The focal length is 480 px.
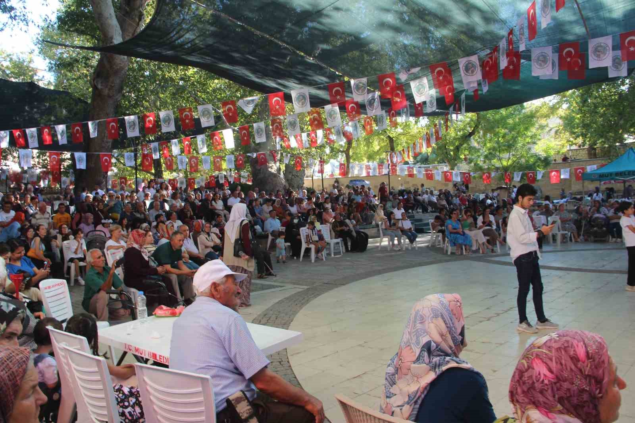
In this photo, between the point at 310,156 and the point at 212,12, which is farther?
the point at 310,156

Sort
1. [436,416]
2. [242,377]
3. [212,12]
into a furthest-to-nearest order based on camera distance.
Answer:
[212,12], [242,377], [436,416]

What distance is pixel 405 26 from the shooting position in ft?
26.0

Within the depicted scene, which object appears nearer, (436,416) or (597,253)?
(436,416)

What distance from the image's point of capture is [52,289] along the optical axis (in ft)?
14.3

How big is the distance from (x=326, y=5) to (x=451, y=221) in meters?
7.22

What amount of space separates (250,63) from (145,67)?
8.53 meters

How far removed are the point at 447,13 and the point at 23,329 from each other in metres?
6.95

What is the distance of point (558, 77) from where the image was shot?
10469mm

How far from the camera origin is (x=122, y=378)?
2.81 metres

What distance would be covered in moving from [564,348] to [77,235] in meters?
9.54

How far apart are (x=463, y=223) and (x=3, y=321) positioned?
38.4 ft

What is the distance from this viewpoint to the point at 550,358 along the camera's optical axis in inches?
55.9

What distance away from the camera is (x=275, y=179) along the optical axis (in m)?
22.4

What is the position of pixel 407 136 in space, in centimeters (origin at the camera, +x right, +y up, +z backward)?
(655, 545, -3491)

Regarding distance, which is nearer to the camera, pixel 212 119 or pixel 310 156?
pixel 212 119

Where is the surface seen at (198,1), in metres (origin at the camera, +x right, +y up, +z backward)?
(-1.74, 3.08, -7.04)

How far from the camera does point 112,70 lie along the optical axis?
14.5 metres

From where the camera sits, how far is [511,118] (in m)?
32.2

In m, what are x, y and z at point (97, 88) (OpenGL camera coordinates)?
(-6.74, 3.77, -14.70)

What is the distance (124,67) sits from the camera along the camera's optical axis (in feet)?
47.9

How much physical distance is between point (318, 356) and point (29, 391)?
3.35 meters

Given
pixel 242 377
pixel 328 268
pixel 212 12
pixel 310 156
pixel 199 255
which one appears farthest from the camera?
pixel 310 156
